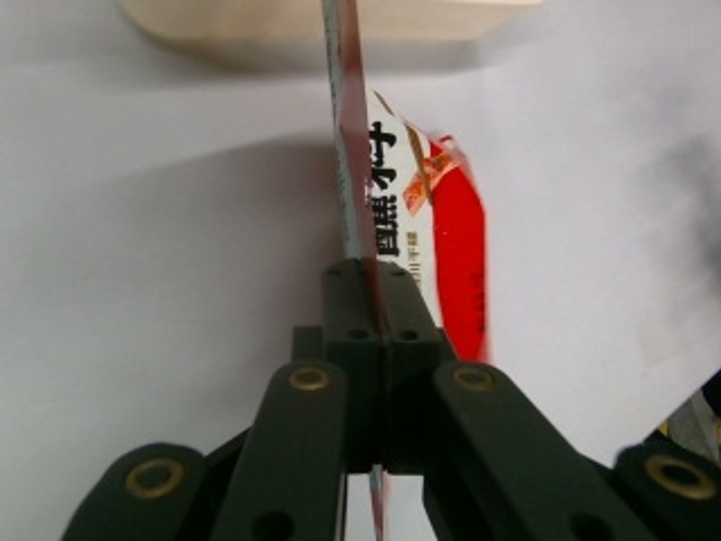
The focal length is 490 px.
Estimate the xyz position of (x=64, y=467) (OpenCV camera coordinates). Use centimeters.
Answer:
(-10.4, 6.9, 16.1)

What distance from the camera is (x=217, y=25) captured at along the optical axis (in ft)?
0.66

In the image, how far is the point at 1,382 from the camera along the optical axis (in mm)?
155

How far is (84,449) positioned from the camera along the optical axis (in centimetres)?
16.5

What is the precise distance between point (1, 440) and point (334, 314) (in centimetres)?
13.9

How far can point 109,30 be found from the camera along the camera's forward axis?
189mm

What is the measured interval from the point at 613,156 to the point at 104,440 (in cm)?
37.5

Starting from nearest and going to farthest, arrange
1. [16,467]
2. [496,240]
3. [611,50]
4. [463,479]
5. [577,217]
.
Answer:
[463,479]
[16,467]
[496,240]
[577,217]
[611,50]

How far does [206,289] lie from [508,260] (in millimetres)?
182

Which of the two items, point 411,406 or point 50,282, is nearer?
point 411,406

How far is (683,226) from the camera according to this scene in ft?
1.36

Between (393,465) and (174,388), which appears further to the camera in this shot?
(174,388)

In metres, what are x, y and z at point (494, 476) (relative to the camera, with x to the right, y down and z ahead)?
(0.015, 0.023, 0.055)

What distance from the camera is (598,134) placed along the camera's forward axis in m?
0.37

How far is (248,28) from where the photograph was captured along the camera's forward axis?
0.21m

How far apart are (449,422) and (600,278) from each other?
1.038 feet

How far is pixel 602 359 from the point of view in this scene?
13.23 inches
